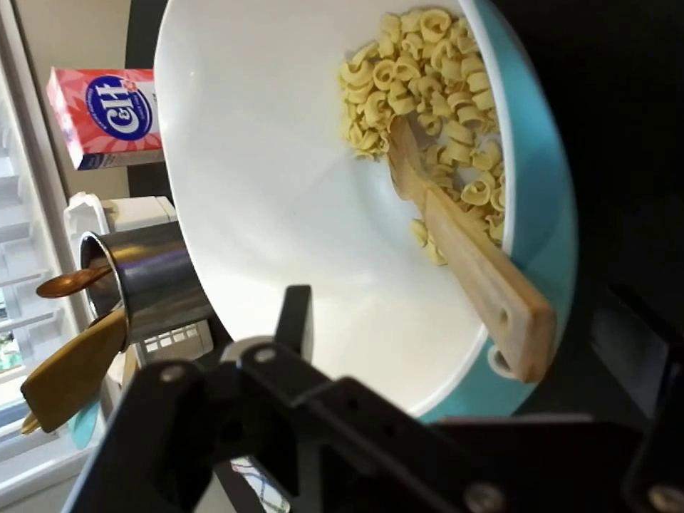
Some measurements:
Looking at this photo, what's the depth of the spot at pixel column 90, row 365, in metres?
0.536
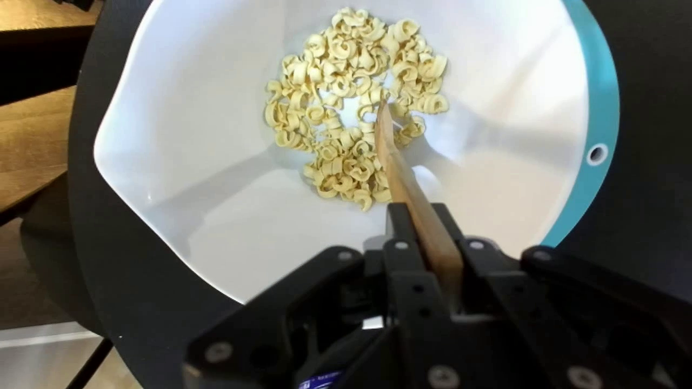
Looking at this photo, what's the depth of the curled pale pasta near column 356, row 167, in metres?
0.388
